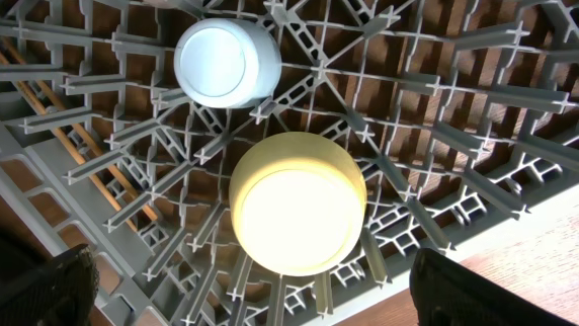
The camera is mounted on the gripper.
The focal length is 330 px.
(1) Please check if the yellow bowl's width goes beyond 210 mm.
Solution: no
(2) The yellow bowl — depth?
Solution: 239 mm
